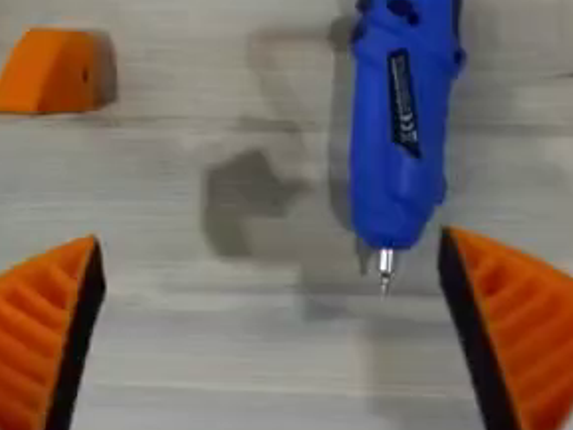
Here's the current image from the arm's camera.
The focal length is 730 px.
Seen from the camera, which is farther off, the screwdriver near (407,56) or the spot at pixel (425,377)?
The spot at pixel (425,377).
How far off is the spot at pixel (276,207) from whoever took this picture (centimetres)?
Around 39.1 cm.
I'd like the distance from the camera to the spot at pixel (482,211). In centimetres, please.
Around 38.9 cm.
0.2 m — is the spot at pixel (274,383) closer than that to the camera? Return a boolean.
False
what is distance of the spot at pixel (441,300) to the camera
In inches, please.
Around 15.7 in.
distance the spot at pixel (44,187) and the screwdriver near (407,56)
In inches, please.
Around 8.1 in.
